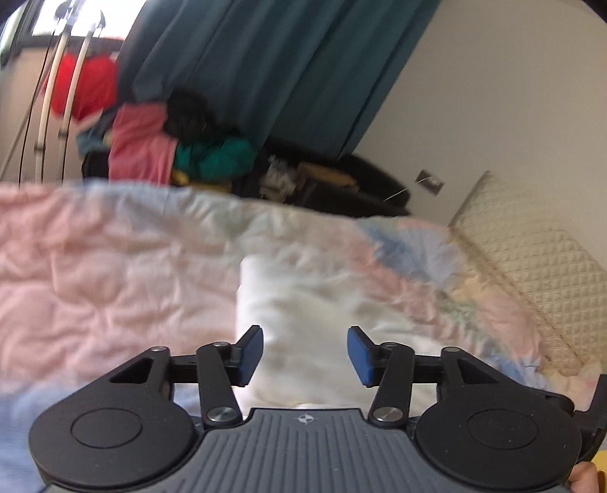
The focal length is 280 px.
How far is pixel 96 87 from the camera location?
68.0cm

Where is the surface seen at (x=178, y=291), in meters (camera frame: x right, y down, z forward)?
(-0.168, 0.034, 0.346)

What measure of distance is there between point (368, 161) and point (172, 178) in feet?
3.99

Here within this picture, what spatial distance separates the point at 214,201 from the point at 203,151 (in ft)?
1.93

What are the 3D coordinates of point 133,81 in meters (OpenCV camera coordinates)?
(-0.823, -0.875, 0.941)

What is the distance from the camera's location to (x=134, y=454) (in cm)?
4.1

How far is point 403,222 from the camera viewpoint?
0.93m

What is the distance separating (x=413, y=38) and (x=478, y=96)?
2.347 feet

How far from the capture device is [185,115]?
1.03 m

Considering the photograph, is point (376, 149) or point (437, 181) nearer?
point (437, 181)

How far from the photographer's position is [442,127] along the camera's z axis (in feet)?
4.24

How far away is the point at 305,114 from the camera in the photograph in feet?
5.23

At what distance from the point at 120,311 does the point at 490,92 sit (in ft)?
5.59

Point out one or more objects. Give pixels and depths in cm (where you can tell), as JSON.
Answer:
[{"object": "white garment", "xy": [300, 303]}, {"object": "pastel quilt", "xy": [114, 266], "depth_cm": 31.1}]

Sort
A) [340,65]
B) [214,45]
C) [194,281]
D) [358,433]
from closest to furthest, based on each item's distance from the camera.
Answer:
[358,433], [194,281], [214,45], [340,65]

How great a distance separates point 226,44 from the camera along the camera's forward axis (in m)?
1.07

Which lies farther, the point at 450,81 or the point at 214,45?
the point at 450,81

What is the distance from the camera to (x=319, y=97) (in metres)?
1.55
